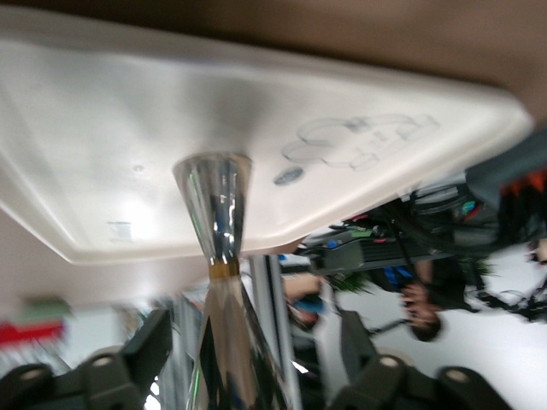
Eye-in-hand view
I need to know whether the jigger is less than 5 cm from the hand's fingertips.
yep
